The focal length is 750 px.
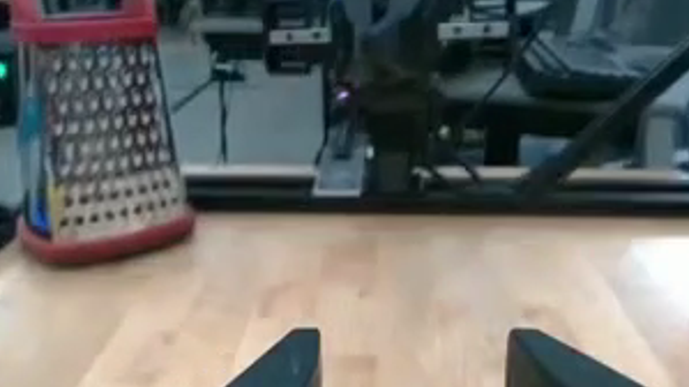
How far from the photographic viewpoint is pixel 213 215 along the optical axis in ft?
2.48

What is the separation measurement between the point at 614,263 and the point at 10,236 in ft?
1.78

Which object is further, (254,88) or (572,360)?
(254,88)

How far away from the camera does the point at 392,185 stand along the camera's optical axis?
77.0 cm

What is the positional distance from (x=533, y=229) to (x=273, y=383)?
0.66m

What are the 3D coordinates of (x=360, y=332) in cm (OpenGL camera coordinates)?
(1.1, -9.8, -52.4)

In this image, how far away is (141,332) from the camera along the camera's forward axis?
525mm

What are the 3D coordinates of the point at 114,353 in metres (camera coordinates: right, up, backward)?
(-0.155, -0.108, -0.497)

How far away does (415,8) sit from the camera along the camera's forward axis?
51.6 centimetres

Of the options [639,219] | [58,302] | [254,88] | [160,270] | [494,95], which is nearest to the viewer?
[58,302]

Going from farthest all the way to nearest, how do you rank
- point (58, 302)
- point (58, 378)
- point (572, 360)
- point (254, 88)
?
point (254, 88) > point (58, 302) > point (58, 378) > point (572, 360)

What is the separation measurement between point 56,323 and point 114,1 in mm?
274

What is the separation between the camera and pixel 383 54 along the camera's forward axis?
0.50m

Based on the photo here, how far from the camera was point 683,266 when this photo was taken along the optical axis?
63.2cm

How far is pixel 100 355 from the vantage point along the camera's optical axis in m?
0.49

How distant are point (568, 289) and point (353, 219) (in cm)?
23.1

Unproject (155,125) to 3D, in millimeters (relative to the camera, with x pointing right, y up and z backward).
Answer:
(-165, 59, -654)

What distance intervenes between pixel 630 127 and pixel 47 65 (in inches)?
23.06

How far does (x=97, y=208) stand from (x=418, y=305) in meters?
0.28

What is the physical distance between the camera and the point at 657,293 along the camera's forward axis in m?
0.58

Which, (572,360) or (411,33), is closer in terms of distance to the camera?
(572,360)

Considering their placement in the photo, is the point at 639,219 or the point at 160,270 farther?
the point at 639,219

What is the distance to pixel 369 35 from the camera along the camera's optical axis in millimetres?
488
